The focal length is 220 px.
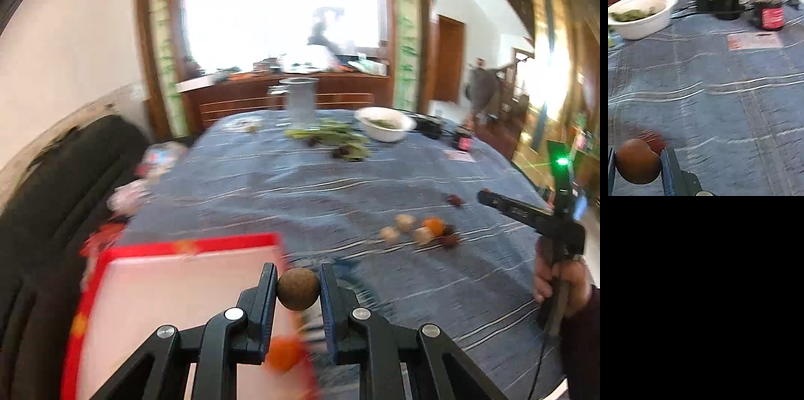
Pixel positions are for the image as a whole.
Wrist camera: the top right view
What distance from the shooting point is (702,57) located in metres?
0.317

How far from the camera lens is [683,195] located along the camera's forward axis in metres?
0.078

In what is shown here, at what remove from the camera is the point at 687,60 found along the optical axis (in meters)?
0.315

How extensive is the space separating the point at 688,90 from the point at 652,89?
0.147 feet

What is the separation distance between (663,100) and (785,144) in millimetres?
140

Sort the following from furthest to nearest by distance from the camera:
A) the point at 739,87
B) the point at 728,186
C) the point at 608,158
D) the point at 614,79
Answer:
1. the point at 614,79
2. the point at 739,87
3. the point at 728,186
4. the point at 608,158

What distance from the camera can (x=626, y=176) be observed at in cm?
10.7

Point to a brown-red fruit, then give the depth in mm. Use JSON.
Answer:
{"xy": [639, 165], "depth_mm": 107}

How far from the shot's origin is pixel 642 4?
1.400ft

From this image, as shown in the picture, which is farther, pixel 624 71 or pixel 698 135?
pixel 624 71

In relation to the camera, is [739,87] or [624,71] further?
[624,71]

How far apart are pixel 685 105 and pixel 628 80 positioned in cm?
10.0

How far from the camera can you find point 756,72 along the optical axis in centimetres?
28.2

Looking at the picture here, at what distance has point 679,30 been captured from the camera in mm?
395

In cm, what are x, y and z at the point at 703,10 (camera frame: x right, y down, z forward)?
(0.4, -18.6, 46.0)

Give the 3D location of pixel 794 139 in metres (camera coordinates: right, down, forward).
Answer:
(0.085, 0.037, 0.197)

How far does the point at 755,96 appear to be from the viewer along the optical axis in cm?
24.7

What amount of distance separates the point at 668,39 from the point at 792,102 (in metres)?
0.232
